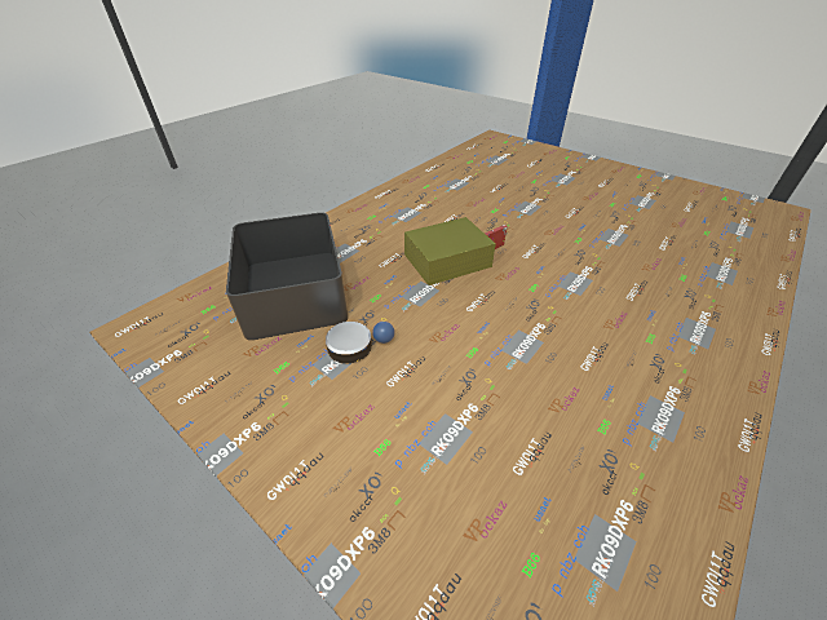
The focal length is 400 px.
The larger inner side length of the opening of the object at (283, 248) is 0.257 m.
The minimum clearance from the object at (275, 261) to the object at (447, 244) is 0.169 m.
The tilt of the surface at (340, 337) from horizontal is 0°.
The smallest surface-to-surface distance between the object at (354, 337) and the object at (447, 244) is 0.205 m.
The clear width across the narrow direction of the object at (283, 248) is 0.202 m.
